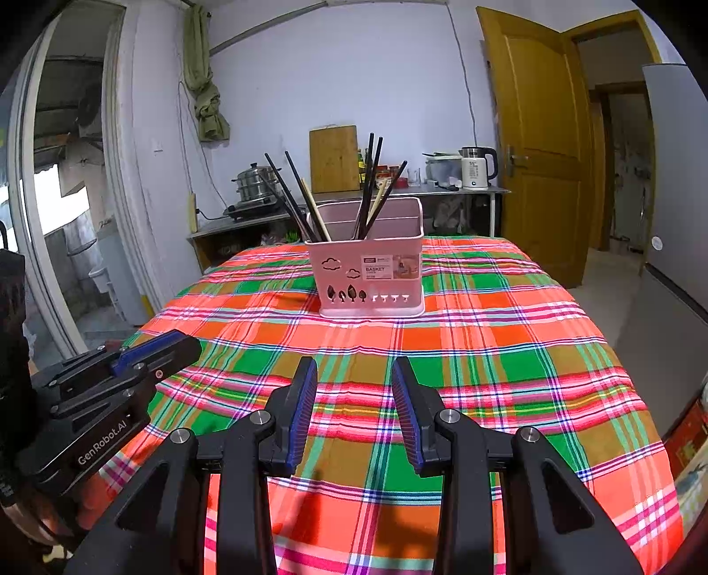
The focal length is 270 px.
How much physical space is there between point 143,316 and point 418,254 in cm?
204.0

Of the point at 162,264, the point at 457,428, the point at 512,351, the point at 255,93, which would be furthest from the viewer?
the point at 255,93

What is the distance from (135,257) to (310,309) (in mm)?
1349

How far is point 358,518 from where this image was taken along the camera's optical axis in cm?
14.2

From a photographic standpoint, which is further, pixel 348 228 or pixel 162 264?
pixel 162 264

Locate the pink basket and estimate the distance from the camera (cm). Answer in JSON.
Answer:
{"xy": [370, 277], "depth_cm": 34.2}

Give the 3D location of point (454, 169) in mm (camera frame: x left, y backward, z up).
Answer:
(-607, -1405, 753)

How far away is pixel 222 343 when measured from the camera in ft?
1.134

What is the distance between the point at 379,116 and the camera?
148.7 cm

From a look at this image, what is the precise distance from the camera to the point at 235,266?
2.105 ft

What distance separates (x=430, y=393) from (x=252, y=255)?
0.707m

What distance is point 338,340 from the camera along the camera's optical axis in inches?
12.94

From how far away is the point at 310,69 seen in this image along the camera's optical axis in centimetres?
133.7

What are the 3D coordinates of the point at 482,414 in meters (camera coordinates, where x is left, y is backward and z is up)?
(-0.113, -0.202, -0.102)

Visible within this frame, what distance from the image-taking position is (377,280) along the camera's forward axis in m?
0.343

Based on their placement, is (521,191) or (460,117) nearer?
(521,191)

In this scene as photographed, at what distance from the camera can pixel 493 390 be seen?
0.221m

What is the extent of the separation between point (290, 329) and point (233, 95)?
1949 millimetres
